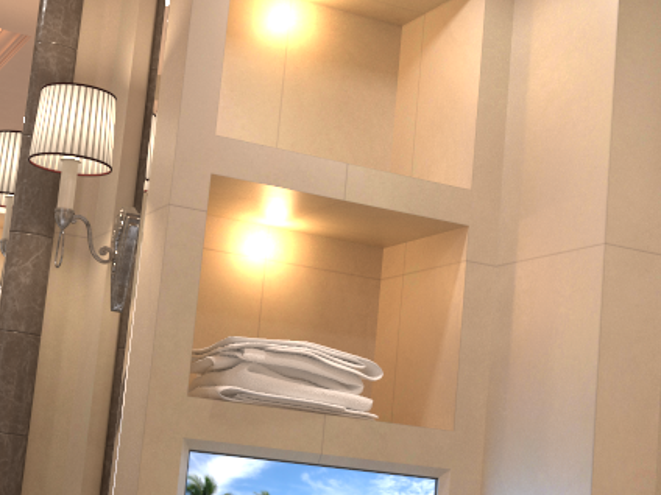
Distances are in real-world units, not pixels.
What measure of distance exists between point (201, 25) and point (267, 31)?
0.51 metres

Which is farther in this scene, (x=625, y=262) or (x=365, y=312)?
(x=365, y=312)

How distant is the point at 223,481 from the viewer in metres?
2.68

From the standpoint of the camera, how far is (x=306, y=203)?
115 inches

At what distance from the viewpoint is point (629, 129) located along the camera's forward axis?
2751 millimetres

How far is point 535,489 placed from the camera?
2.75 meters

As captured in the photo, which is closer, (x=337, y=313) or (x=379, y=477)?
(x=379, y=477)

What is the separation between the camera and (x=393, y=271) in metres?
3.26

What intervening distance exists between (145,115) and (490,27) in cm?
80

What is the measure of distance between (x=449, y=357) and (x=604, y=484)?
1.62 ft

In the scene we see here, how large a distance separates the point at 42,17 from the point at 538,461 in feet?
4.80

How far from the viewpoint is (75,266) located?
10.1 ft

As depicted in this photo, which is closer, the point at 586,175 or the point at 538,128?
the point at 586,175

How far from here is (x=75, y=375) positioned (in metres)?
3.06

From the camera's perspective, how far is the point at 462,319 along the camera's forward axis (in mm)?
2960

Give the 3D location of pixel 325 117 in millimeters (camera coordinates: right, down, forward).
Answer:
(-14, -310, 3301)

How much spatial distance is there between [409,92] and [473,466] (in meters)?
0.94

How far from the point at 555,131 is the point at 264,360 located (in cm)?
78

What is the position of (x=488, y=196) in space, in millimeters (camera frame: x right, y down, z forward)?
(344, -110, 3032)

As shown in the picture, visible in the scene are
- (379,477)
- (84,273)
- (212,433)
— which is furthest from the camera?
(84,273)

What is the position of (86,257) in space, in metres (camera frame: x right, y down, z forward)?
(-0.55, 0.02, 3.11)

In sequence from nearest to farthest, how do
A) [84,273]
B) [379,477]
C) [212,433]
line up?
[212,433] < [379,477] < [84,273]

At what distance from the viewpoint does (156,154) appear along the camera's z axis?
9.21 feet
